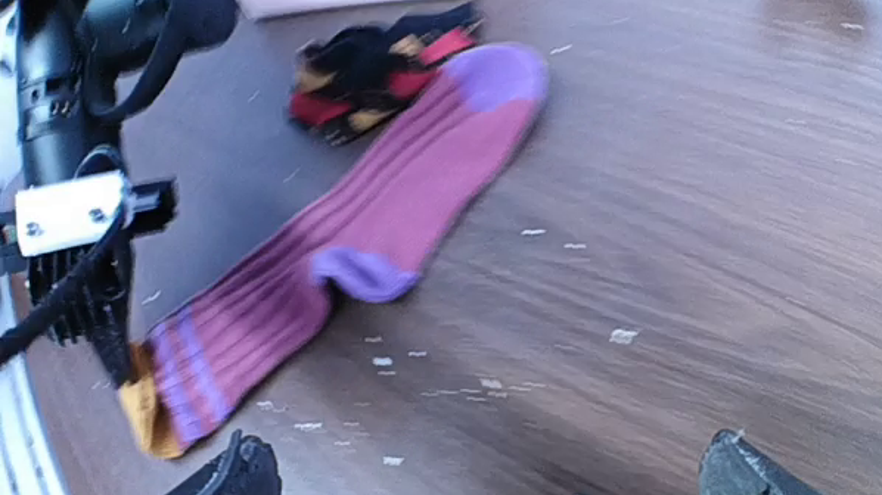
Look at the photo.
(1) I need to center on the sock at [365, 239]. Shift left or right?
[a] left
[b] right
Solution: [a] left
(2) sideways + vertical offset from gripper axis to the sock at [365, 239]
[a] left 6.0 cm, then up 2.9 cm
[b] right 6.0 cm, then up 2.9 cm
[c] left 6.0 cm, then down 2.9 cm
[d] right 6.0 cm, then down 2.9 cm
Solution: [c] left 6.0 cm, then down 2.9 cm
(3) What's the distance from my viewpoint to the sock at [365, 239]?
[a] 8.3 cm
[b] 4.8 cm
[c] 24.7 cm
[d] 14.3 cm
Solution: [c] 24.7 cm
